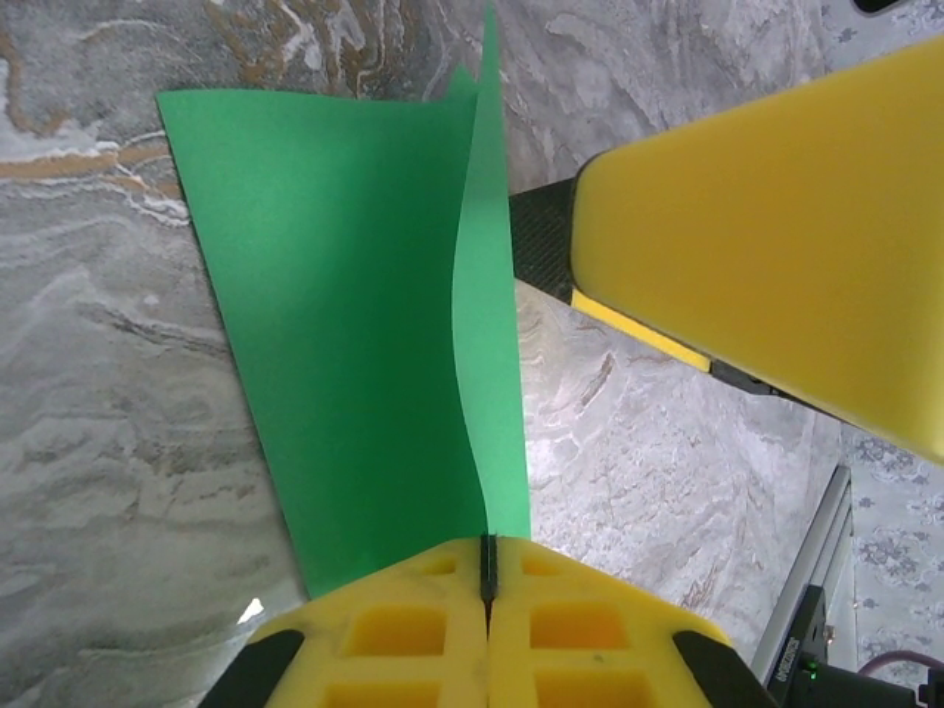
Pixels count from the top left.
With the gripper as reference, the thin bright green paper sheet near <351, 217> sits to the left.
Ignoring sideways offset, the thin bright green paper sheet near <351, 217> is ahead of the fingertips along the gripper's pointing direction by 3.5 cm.
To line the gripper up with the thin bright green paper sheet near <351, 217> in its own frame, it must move 4.9 cm up.
